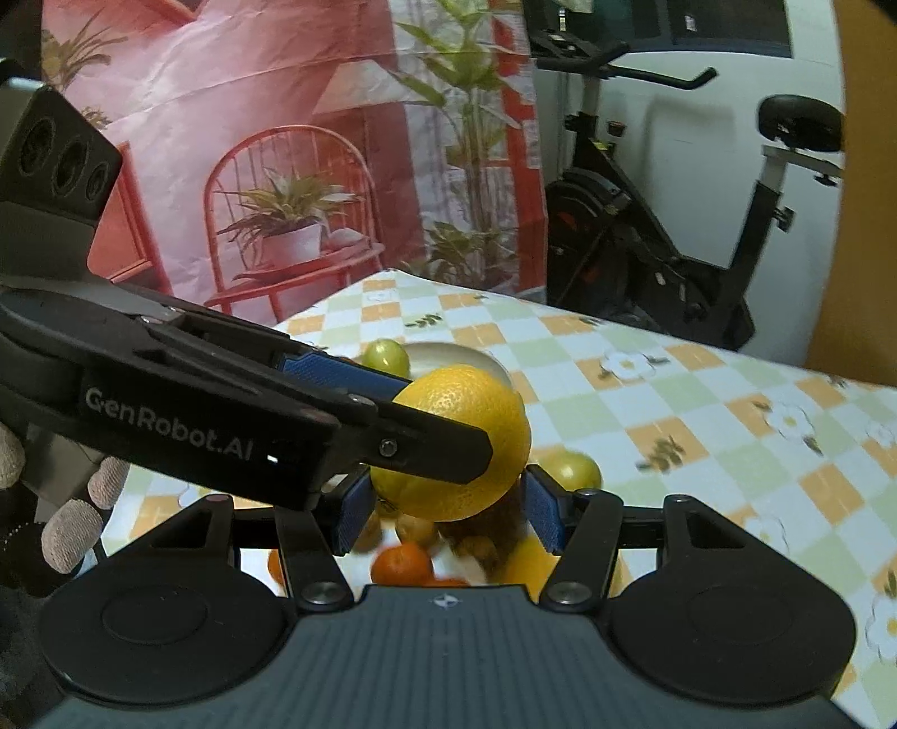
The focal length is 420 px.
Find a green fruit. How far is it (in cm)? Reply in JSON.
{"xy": [384, 355], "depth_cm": 37.4}
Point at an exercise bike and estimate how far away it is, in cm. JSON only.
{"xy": [615, 264], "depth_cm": 109.0}
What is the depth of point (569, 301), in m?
1.314
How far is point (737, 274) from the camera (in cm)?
74.9
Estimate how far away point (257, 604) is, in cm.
5.0
